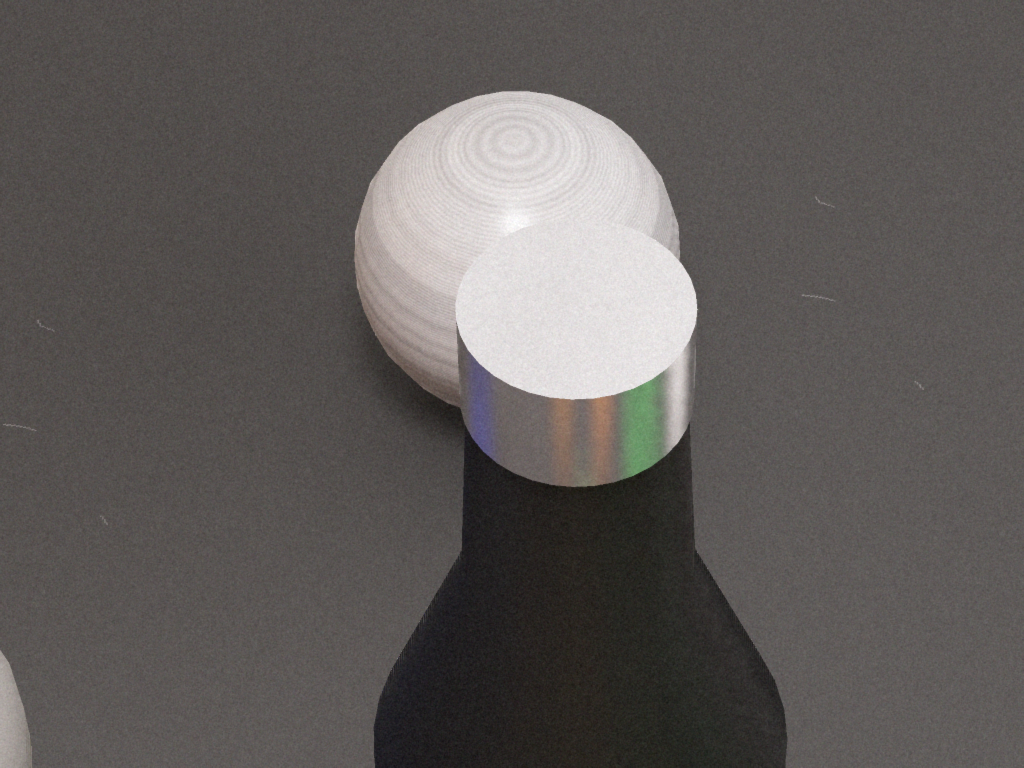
**Distance of pixel (343, 131) from the lens? A rough figure will do.**
30 inches

**So how far away from us is pixel (479, 441) in this picture? A rough figure will do.**
17 inches

**Can you tell me which is farther away, pixel (387, 285) or pixel (767, 719)?**
Pixel (387, 285)

**Who is nearer to the camera, pixel (378, 100) or pixel (577, 675)?**
Pixel (577, 675)

**Depth estimate for pixel (774, 536), please. A rough figure will do.**
27 inches

**From pixel (577, 675), how far is pixel (343, 131)? A rough figure will do.**
13 inches

